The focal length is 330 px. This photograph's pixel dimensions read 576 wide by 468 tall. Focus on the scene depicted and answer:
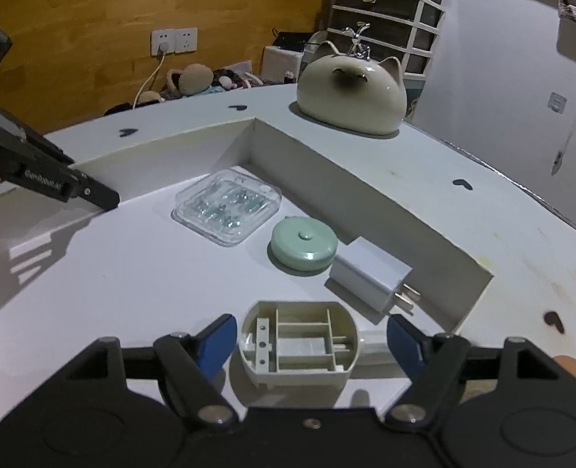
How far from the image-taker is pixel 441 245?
20.3 centimetres

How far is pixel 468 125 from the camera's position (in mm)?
952

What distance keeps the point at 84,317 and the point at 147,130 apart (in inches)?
11.76

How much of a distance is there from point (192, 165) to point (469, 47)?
3.373ft

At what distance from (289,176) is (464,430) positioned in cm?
27.6

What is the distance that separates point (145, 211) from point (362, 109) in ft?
1.054

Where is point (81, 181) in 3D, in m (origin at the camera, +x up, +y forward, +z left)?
(0.040, 0.216, 0.161)

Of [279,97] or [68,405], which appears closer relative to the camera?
[68,405]

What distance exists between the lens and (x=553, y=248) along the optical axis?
300 millimetres

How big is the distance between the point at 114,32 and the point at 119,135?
69.0cm

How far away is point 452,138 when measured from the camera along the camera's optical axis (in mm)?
1012

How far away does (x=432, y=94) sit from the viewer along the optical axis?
101.2 cm

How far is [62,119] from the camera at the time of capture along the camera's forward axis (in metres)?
0.806

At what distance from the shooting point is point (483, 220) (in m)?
0.323

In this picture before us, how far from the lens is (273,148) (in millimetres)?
312

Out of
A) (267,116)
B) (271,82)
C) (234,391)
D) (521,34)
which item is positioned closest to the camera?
(234,391)

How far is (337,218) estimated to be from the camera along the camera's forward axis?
0.270 meters

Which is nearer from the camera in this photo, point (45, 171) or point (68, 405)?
point (68, 405)

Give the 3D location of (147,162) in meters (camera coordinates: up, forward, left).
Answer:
(0.064, 0.270, 0.126)

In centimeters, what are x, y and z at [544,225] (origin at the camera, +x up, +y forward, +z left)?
(1.3, 33.7, -33.8)

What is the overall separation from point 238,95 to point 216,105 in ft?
0.231

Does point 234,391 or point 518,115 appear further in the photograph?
point 518,115

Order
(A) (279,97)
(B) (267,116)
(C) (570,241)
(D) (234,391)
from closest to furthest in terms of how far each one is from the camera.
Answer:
(D) (234,391)
(C) (570,241)
(B) (267,116)
(A) (279,97)
